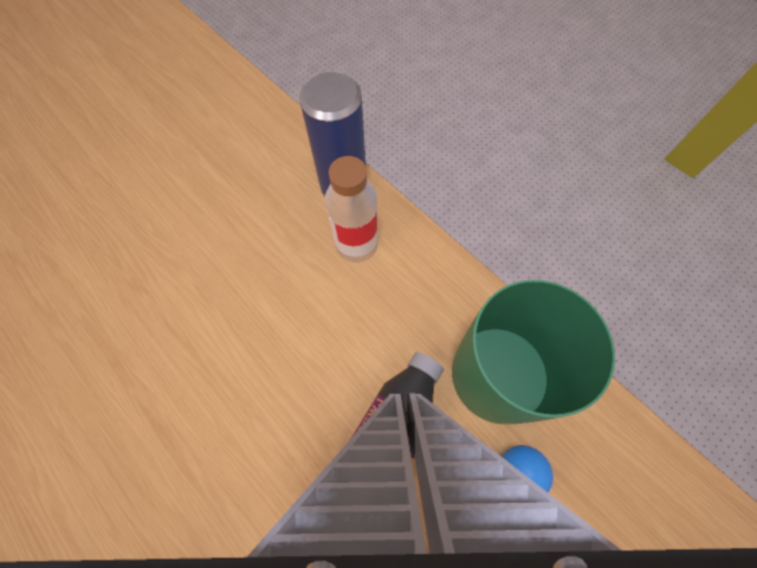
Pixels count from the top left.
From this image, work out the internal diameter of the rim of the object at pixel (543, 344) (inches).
approx. 3.6 inches
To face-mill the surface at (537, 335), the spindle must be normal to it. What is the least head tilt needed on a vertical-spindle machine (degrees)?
approx. 87°
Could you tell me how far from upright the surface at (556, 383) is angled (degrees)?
approx. 3°
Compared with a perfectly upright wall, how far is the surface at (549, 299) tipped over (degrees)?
approx. 0°
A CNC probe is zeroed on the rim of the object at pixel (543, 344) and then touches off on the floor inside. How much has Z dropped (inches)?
approx. 4.6 inches
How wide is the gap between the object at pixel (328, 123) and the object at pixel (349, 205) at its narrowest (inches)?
approx. 1.0 inches
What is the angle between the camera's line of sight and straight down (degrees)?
approx. 22°
